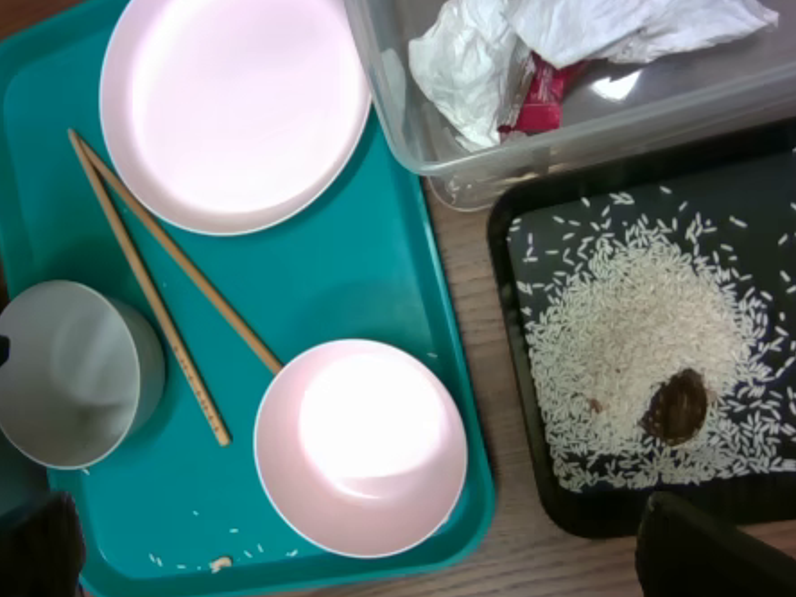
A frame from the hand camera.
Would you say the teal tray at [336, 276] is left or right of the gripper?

left

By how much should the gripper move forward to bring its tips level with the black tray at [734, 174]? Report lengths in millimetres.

around 237 millimetres

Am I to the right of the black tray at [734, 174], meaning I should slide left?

no

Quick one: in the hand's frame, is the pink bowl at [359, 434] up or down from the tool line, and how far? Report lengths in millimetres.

down 145 millimetres

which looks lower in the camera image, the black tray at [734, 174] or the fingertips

the fingertips

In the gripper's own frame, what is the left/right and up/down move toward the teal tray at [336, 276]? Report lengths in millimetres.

left 15 millimetres and down 62 millimetres

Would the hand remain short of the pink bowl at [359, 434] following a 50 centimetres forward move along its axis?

no

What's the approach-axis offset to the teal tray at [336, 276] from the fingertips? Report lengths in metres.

around 0.268 metres

